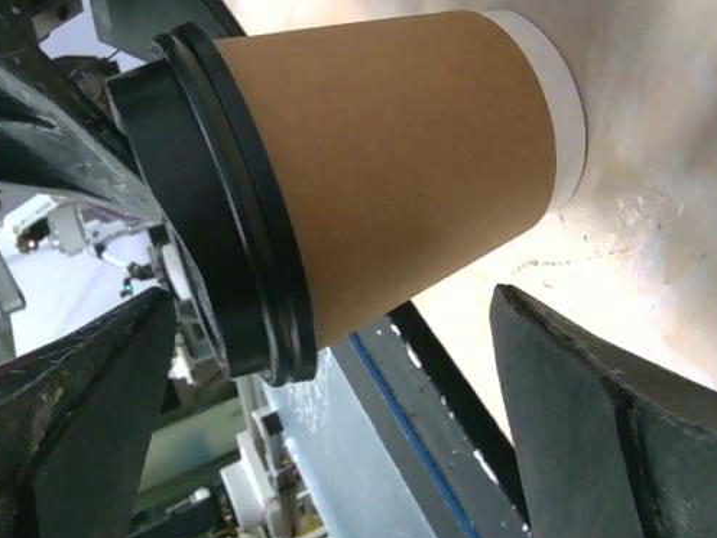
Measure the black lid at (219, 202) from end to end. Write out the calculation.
Real span ≈ 7.9 cm
Opposite edges: (155, 45), (292, 379)
Span in pixels = √((292 − 155)² + (379 − 45)²) = 361 px
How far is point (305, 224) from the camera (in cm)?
12.3
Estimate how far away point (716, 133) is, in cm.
12.5
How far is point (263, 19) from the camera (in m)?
0.370
